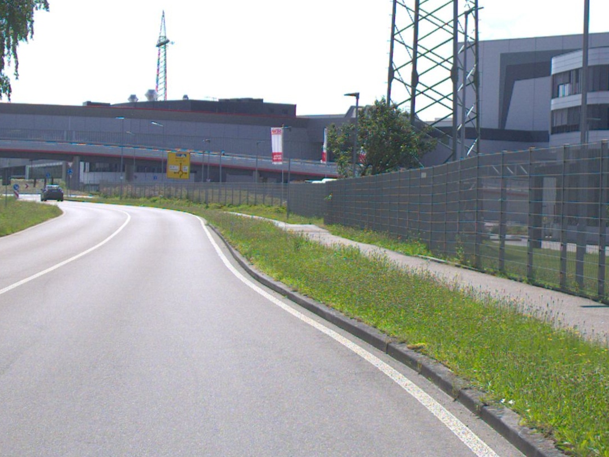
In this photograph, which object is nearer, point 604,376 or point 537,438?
point 537,438

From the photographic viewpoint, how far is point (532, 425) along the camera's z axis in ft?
38.7

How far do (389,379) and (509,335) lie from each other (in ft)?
6.78

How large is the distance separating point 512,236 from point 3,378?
1921 centimetres

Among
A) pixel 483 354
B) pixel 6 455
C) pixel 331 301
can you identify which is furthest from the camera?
pixel 331 301

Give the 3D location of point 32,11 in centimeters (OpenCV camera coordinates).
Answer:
(-972, -770, 6914)

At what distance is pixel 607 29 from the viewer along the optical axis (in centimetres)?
2772

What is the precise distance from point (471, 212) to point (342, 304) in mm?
15939

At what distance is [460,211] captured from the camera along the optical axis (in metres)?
40.8

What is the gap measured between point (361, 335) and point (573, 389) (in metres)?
7.06

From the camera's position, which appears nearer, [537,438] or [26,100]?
[537,438]

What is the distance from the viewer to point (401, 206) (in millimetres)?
54533

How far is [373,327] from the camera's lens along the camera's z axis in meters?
19.8

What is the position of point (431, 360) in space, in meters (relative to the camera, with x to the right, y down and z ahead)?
(1.06, 1.09, 16.14)

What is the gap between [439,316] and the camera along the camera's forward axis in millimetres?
19497

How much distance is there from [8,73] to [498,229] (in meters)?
38.3

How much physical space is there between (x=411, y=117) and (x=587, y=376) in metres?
65.8

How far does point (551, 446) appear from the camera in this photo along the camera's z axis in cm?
1083

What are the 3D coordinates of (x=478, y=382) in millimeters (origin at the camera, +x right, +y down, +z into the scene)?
(1285, 1125, 14295)

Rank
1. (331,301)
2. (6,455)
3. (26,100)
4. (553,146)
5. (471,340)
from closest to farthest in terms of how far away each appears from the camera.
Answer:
(6,455) < (471,340) < (331,301) < (553,146) < (26,100)

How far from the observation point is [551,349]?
16.3 meters

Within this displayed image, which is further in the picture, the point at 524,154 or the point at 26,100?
the point at 26,100

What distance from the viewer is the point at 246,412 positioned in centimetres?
1331
